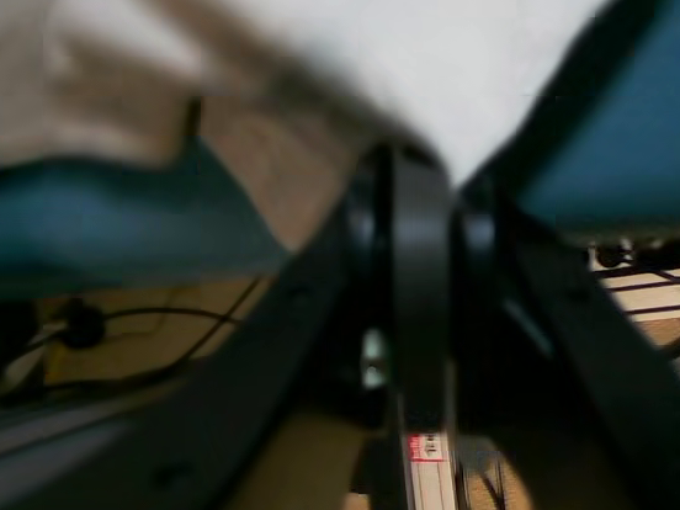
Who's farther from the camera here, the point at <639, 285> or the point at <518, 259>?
The point at <639, 285>.
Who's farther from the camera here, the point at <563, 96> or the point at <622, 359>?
The point at <563, 96>.
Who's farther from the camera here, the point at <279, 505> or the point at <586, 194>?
The point at <586, 194>.
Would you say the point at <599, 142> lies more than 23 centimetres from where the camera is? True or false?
False.
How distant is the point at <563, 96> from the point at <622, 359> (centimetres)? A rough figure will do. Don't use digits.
Eleven centimetres.
